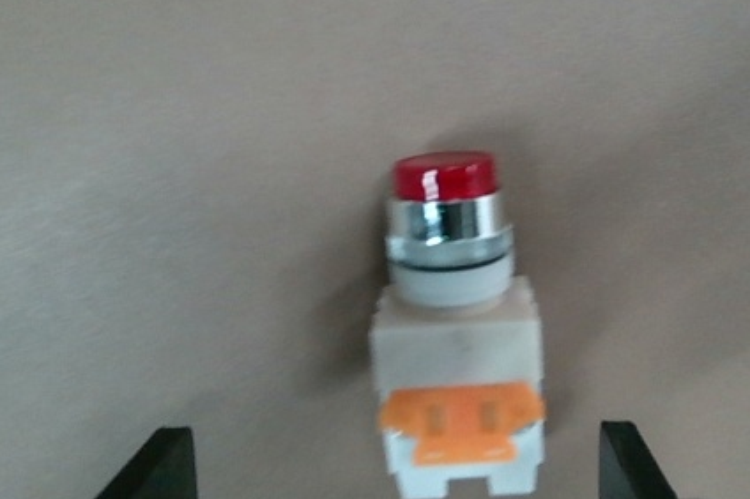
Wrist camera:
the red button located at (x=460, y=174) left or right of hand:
right
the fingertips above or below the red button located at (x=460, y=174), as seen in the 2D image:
below
